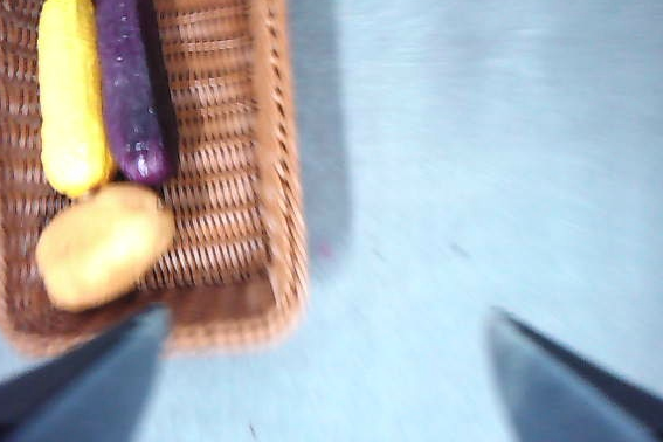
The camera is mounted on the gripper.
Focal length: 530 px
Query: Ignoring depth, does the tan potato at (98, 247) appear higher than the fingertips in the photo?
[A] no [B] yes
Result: B
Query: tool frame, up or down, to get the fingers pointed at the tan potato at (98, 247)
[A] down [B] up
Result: A
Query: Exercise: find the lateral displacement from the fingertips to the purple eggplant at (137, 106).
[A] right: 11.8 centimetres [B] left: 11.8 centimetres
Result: B
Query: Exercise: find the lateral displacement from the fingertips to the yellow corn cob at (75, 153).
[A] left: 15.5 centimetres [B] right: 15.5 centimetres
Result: A
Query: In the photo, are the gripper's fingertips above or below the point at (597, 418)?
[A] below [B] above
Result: B
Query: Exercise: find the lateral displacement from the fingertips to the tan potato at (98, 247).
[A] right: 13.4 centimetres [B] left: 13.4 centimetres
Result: B
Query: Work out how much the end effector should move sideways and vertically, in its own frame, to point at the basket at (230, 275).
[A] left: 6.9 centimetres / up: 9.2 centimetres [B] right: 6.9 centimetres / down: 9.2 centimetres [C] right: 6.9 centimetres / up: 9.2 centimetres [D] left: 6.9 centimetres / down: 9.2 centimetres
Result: D
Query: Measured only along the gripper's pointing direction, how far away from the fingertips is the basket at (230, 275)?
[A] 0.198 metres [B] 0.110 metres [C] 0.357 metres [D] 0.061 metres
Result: A
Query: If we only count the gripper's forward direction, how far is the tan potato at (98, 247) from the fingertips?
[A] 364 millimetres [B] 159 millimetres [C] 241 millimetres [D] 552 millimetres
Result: B
